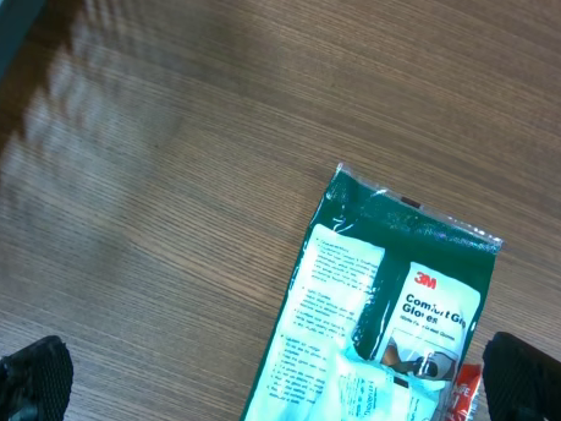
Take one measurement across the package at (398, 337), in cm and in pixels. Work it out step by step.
Real size ≈ 12.8 cm
Edge pixels: (284, 298), (462, 360)
Apparent size = √((462 − 284)² + (360 − 298)²) = 188 px
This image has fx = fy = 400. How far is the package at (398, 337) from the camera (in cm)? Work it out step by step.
Distance = focal length × real size ÷ apparent size = 400 × 12.8 ÷ 188 = 27.2 cm
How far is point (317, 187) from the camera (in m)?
0.292
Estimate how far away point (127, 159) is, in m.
0.284
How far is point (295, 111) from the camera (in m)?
0.301
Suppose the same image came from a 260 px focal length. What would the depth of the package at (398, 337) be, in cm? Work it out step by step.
Distance = focal length × real size ÷ apparent size = 260 × 12.8 ÷ 188 = 17.7 cm
